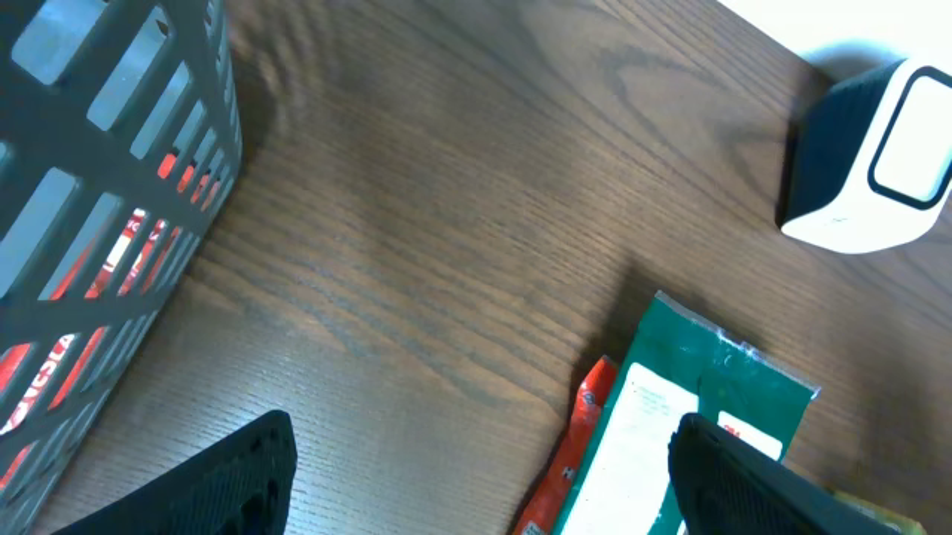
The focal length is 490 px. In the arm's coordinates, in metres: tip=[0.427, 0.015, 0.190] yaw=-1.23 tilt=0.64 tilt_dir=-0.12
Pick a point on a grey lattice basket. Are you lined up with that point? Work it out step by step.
Grey lattice basket: at (121, 131)
Spot straight below the gripper: (370, 358)
Offset right in the picture ≈ -0.070 m
Offset up in the picture ≈ 0.061 m
Picture right, in the arm's axes = (cos(yaw), sin(yaw)) = (cos(-1.23), sin(-1.23)) = (0.334, -0.942)
Picture up, in the arm's axes = (-sin(yaw), cos(yaw)) = (0.942, 0.334)
Move = offset right × picture right + offset up × picture up = -0.070 × (0.334, -0.942) + 0.061 × (0.942, 0.334) = (0.034, 0.086) m
Target = tip + move = (0.427, 0.015) + (0.034, 0.086) = (0.461, 0.101) m
Length of the move = √(0.034² + 0.086²) = 0.092 m
Lined up (within 0.02 m)? 0.092 ≥ 0.02, so no
